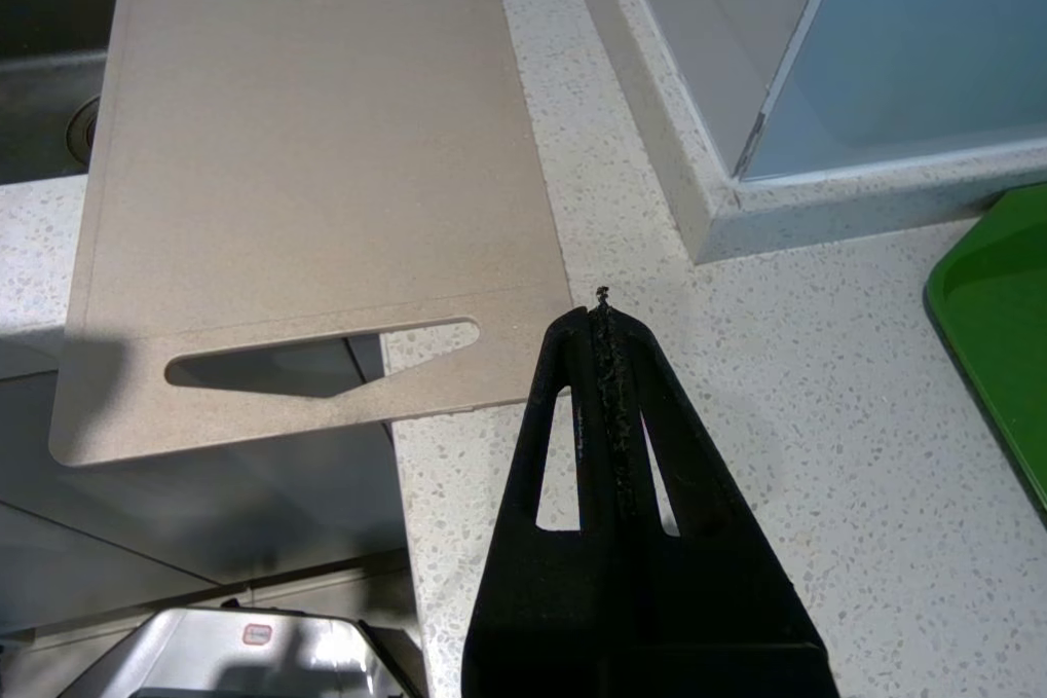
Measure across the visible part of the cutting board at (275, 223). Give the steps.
Actual size ≈ 25.4 cm
Opposite edges: (83, 223), (552, 223)
Size in pixels = 552 - 83 = 469 px
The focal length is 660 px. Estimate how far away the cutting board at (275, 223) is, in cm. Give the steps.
Depth = focal length * actual size / size in pixels = 660 * 25.4 / 469 = 35.7 cm
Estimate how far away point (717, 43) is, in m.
0.313
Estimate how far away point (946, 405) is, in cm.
32.7
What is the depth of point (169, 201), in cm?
36.2
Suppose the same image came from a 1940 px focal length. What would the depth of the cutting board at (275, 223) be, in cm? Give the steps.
Depth = focal length * actual size / size in pixels = 1940 * 25.4 / 469 = 105.1 cm
